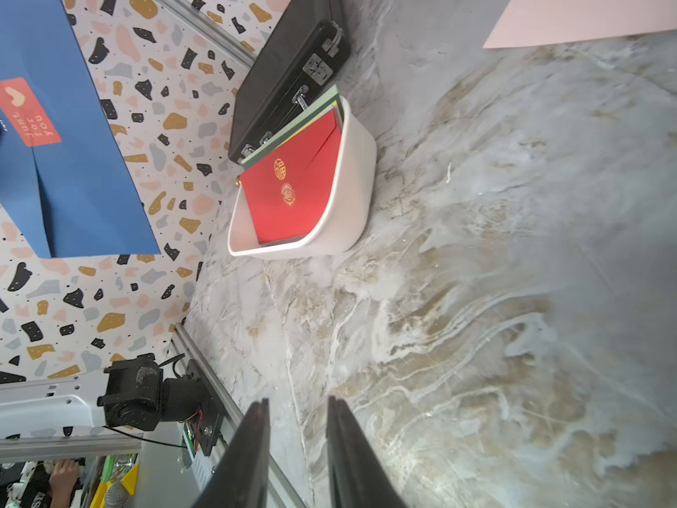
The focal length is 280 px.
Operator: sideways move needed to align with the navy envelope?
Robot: 0.173 metres to the left, roughly.
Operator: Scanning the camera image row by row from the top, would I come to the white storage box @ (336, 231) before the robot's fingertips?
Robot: Yes.
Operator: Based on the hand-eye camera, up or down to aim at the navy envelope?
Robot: Head up to aim at the navy envelope.
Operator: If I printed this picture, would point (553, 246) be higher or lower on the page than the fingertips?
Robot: In the picture, point (553, 246) appears higher than the fingertips.
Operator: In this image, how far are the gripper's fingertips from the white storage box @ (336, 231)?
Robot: Distance is 0.197 metres.
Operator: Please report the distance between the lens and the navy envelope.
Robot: 0.207 metres, roughly.
